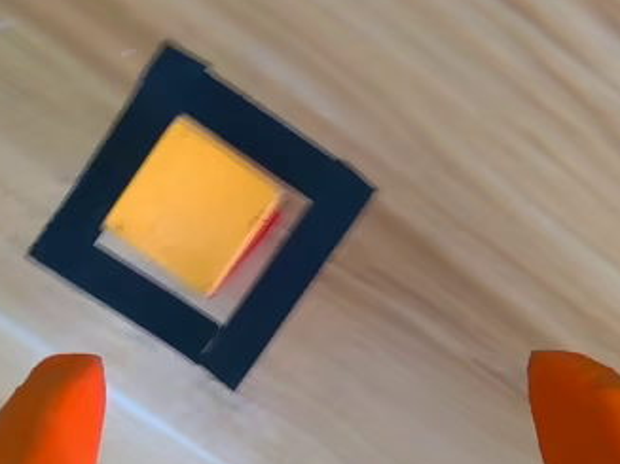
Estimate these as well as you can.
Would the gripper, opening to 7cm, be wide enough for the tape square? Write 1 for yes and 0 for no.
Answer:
0
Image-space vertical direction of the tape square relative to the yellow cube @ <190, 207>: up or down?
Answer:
down
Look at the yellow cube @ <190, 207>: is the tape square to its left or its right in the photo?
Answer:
right
